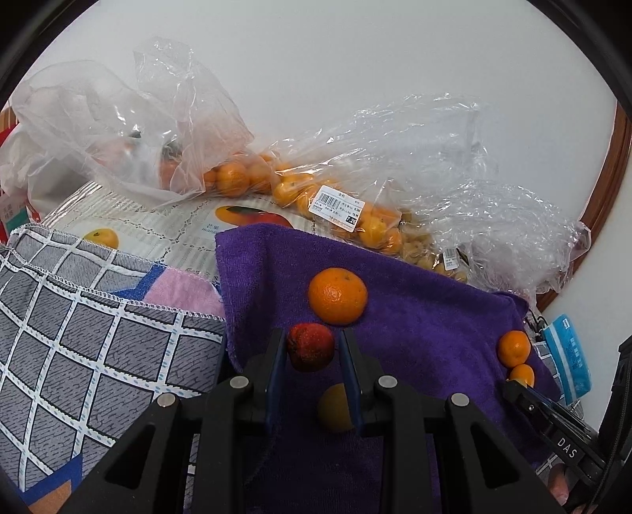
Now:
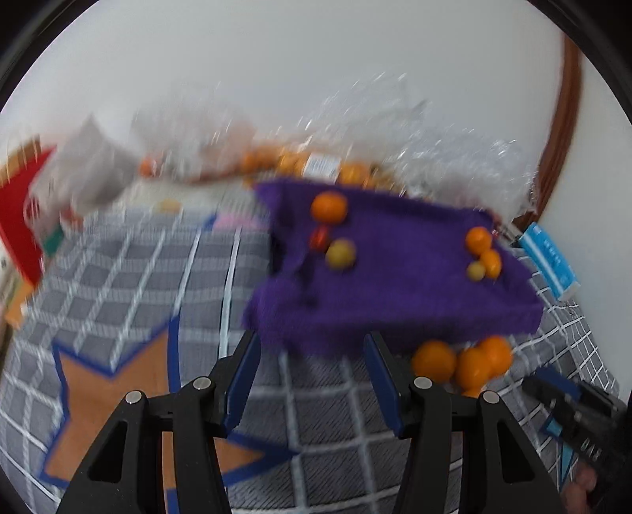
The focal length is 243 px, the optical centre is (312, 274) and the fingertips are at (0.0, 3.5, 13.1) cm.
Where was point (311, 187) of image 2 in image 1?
[311, 248]
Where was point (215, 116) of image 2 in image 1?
[192, 104]
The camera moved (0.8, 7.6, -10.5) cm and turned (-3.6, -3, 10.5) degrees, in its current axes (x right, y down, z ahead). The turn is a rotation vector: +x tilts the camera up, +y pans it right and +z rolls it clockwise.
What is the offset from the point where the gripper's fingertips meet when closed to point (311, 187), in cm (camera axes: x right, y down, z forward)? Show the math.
In image 1: (311, 248)
Lens distortion: too large to triangulate
Depth ≈ 28.3 cm
Right of the camera ≈ -0.1 cm
Down from the camera ≈ -10.6 cm
Offset = (right, down, depth) - fingertips = (-0.1, -10.6, 28.3) - (0.0, 3.5, 13.1) = (-0.1, -14.1, 15.2) cm
Is that point where the fingertips would close? no
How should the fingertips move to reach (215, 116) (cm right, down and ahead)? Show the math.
In image 1: (192, 104)
Lens distortion: too large to triangulate
Depth ≈ 22.3 cm
Right of the camera ≈ -11.3 cm
Down from the camera ≈ -18.4 cm
Offset = (right, down, depth) - fingertips = (-11.3, -18.4, 22.3) - (0.0, 3.5, 13.1) = (-11.3, -21.9, 9.2) cm
Is that point where the fingertips would close? no
